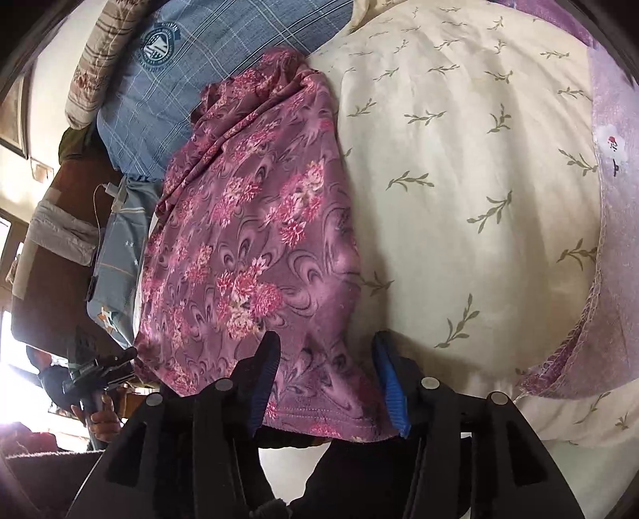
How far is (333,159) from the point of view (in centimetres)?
14.1

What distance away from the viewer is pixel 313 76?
0.680 feet

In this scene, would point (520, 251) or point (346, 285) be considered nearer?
point (520, 251)

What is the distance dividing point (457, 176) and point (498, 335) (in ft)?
0.251

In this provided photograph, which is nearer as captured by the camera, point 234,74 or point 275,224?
point 275,224

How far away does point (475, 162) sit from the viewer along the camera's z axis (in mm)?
94

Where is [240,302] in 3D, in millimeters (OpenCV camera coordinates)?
(-61, 21, 173)

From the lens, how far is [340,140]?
15.3cm

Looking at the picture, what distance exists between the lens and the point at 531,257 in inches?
2.95

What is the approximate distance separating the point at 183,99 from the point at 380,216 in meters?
0.590

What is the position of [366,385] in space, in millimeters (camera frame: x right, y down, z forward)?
(19, 51, 103)

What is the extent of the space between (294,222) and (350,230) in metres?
0.042

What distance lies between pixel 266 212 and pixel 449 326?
0.143 m

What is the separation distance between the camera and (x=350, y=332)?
12.3 centimetres

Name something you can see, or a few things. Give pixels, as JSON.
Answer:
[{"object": "white cable", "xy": [95, 209]}, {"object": "purple blanket", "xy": [615, 224]}]

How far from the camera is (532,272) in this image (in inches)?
2.93

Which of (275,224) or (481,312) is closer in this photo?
(481,312)

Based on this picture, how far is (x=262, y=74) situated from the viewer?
0.270 metres
